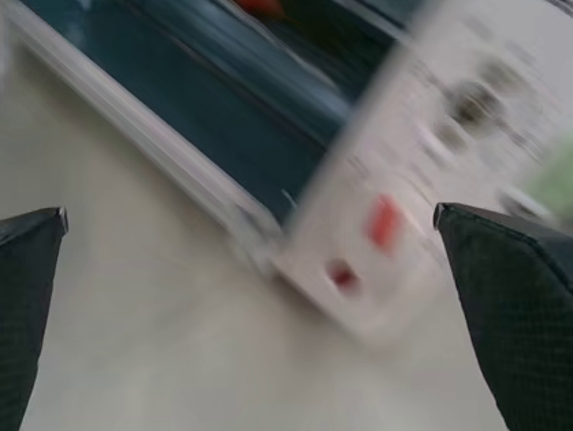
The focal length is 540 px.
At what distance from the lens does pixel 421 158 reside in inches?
9.35

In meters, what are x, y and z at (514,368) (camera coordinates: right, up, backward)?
(0.032, -0.022, -0.081)

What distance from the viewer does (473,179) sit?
0.749 feet

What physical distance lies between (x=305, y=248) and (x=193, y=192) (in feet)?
0.225

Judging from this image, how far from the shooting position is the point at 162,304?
28.7 centimetres

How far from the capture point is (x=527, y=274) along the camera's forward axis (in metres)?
0.079

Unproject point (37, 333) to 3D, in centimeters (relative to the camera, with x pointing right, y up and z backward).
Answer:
(-4.0, -1.9, -8.5)

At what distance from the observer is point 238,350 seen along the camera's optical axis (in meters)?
0.284

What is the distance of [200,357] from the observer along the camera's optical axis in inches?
10.67

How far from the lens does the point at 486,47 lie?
21.2cm

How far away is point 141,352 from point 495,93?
0.194 m

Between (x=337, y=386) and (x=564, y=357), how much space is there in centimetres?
23.0

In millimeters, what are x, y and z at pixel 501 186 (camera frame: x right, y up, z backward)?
(85, 12, -223)

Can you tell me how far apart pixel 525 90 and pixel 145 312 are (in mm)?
202

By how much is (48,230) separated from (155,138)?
0.668 feet

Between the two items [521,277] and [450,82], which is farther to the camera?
[450,82]

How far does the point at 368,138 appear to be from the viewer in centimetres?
24.6

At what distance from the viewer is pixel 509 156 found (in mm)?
219

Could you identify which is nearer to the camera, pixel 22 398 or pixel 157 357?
pixel 22 398

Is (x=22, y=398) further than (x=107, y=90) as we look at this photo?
No

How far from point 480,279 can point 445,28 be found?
0.155 m
